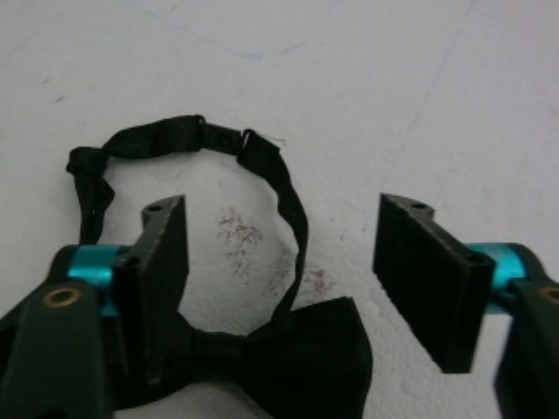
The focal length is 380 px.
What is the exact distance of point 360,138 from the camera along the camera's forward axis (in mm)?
185

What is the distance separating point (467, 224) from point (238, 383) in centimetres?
11.6

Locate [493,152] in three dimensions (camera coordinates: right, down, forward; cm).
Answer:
(10.3, -2.8, 19.4)

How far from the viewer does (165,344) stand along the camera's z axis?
76mm

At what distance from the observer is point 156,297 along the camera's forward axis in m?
0.073

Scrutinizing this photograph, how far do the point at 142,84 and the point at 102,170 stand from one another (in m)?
0.058

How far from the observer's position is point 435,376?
0.136m

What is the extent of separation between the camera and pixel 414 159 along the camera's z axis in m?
0.184

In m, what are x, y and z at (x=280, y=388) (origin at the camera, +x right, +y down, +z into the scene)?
(0.000, 0.056, 0.120)

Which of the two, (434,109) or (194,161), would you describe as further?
(434,109)

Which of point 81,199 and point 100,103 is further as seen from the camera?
point 100,103

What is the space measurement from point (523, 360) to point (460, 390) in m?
0.082

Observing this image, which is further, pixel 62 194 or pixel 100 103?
pixel 100 103

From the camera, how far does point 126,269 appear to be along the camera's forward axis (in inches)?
2.55

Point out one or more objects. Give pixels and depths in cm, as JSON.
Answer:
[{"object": "bow", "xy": [292, 350], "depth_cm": 12.3}]

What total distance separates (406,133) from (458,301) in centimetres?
13.2

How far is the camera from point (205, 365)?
12.2 centimetres

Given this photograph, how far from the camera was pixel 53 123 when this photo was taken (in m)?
0.160
